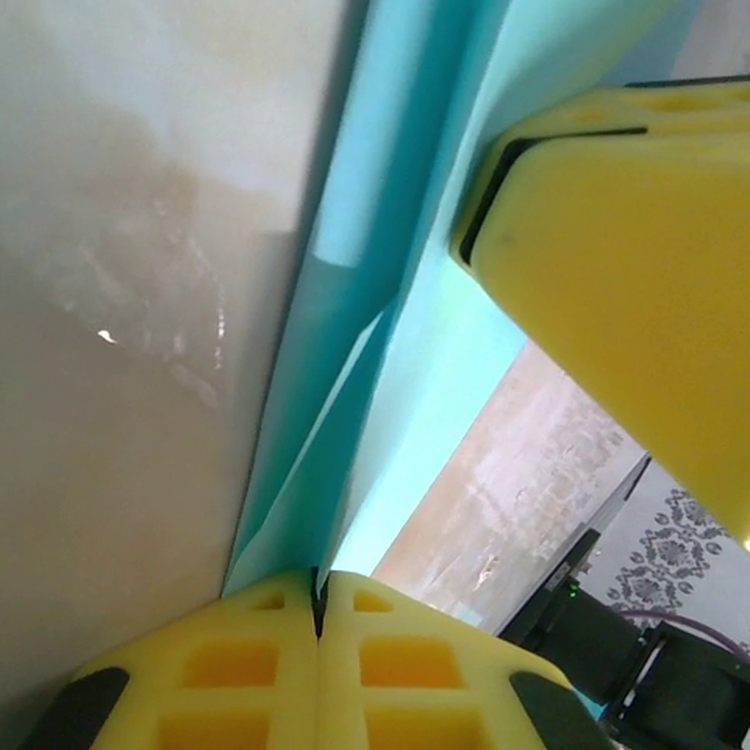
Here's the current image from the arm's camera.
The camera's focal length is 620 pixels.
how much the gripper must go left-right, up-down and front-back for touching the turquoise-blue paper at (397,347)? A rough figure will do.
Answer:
right by 1 cm, up by 4 cm and forward by 0 cm
